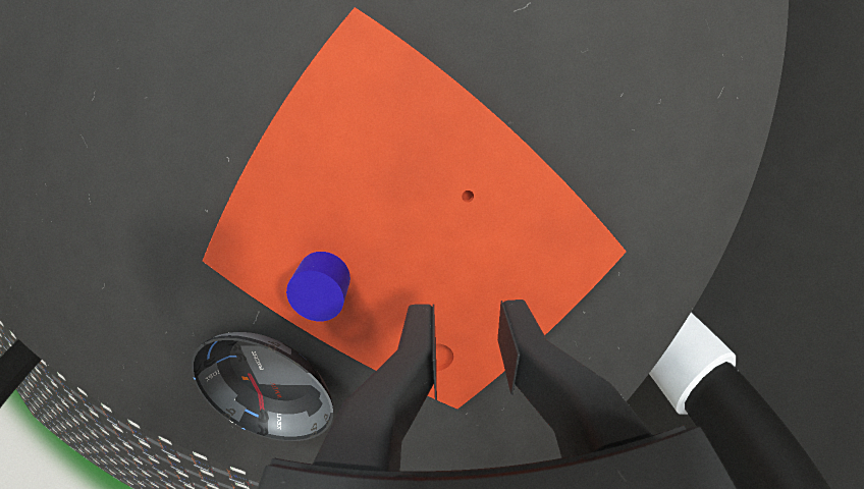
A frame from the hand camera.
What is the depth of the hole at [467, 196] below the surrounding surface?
~0.4 cm
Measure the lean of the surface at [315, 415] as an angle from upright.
~37 deg
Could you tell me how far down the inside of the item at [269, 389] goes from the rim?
~2.6 cm
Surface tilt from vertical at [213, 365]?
~41 deg
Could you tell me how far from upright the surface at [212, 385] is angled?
~31 deg
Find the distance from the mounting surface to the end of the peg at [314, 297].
~2.1 cm
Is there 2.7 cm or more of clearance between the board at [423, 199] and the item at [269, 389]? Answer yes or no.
no
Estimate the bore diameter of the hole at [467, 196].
~0.6 cm
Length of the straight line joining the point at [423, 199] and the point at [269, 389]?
~18.6 cm
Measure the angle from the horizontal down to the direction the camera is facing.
~66 deg
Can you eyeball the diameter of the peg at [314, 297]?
~2.9 cm
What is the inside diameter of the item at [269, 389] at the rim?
~10.1 cm
